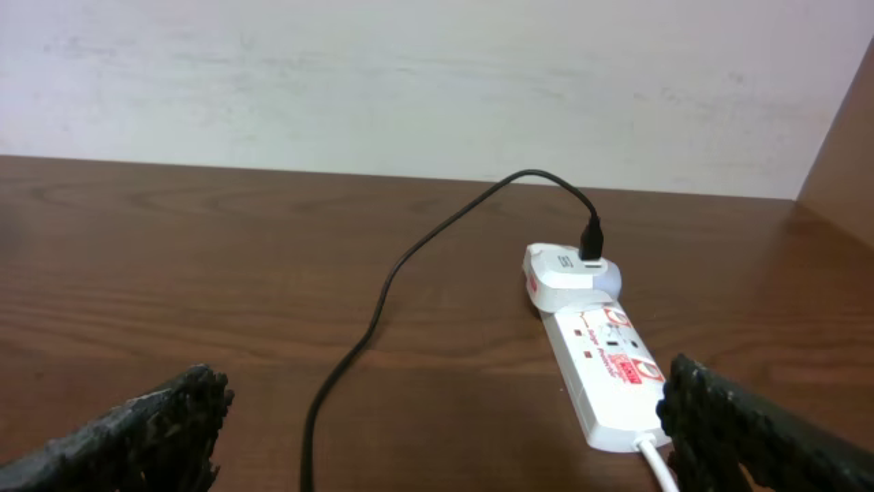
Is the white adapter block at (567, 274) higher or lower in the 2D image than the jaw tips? Higher.
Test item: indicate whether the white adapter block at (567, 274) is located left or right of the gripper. Right.
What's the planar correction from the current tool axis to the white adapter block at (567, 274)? Right: 10.1 centimeters, down: 9.0 centimeters.
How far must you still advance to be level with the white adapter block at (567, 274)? About 22.6 centimeters.
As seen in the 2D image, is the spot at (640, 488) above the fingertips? No.
